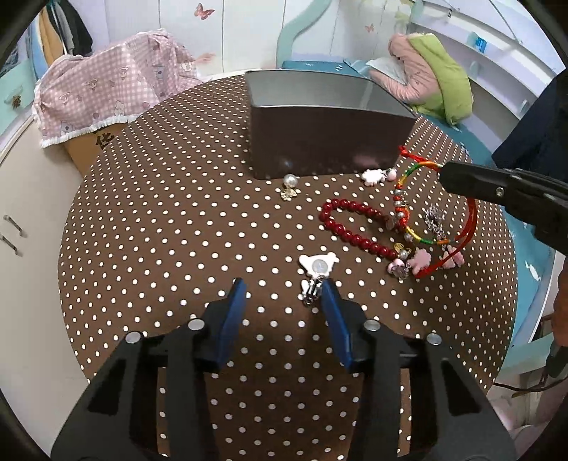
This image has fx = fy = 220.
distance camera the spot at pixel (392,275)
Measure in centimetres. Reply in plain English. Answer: From where the picture was taken, the spot at pixel (392,275) is about 14.0 cm away.
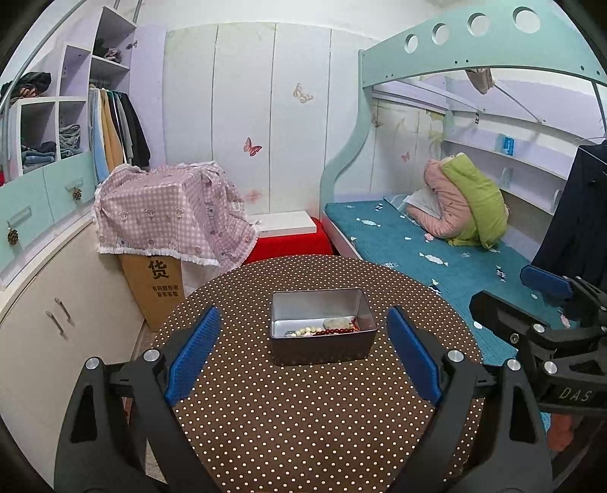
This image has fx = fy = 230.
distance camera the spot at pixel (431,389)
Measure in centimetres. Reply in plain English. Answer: From where the picture was taken, the spot at pixel (431,389) is about 6.3 cm away.
